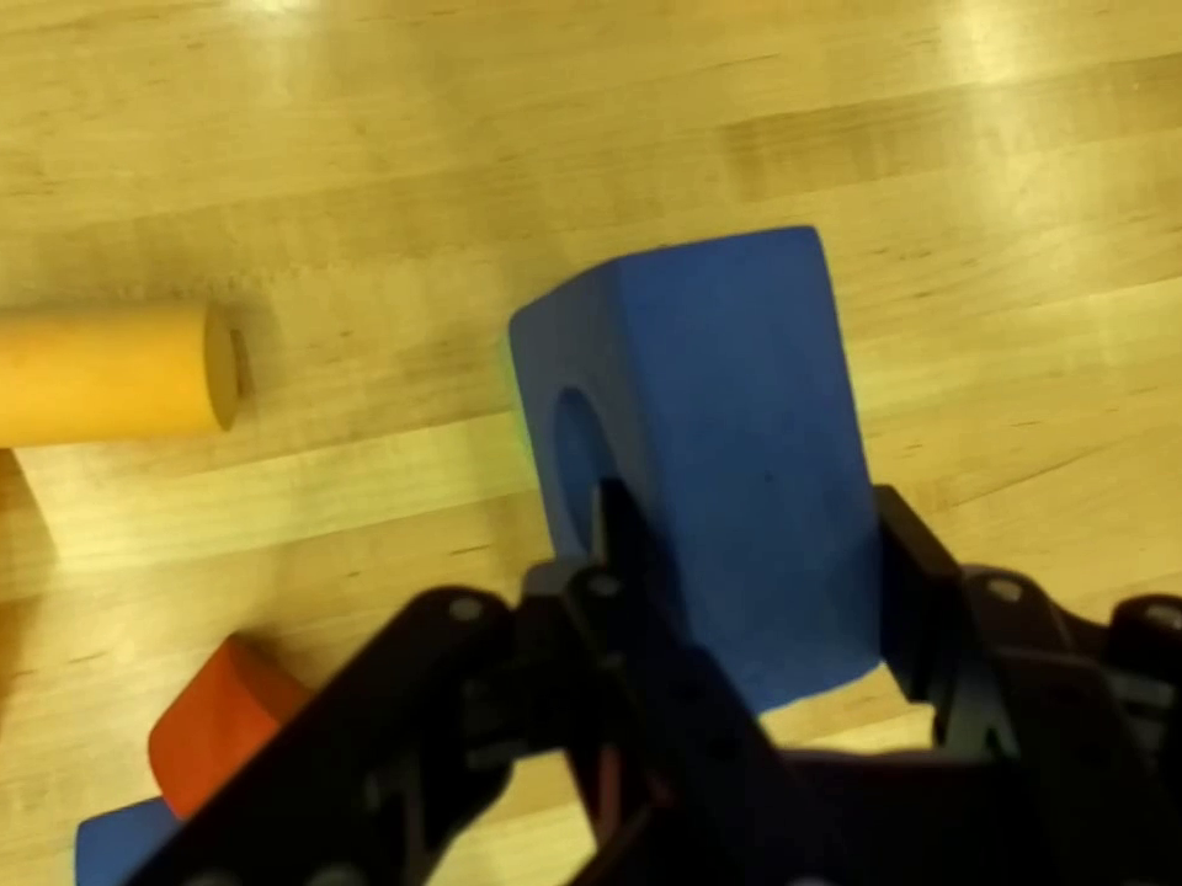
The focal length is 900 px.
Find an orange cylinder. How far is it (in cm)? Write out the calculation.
Location: (21, 377)
Endpoints: (64, 307), (70, 442)
Size in pixels = sqrt((70 - 64)^2 + (442 - 307)^2) = 135 px
Physical size: about 3.6 cm
Distance = focal length * physical size / size in pixels = 900 * 3.6 / 135 = 24.0 cm
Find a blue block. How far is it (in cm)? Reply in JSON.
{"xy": [677, 352], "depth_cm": 14.1}
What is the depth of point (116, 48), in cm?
26.7
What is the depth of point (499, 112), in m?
0.28
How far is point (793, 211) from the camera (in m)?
0.30
